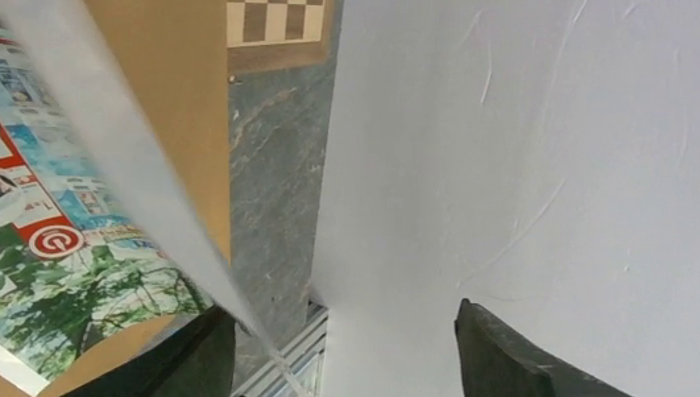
Measured from the camera, pixel (148,307) is 0.460 m away.
Relative to the camera, pixel (682,364) sits at a depth of 0.649 m.
The camera sees pixel (562,368) at a depth of 0.095 m.
The estimated depth of pixel (307,364) from the camera is 0.836 m.
A string stretched from pixel (307,364) to pixel (392,285) would measure 0.181 m.
A string stretched from pixel (483,289) to pixel (148,307) would measure 0.433 m.
In this photo, of pixel (654,273) and pixel (392,285), the more distant one is pixel (392,285).
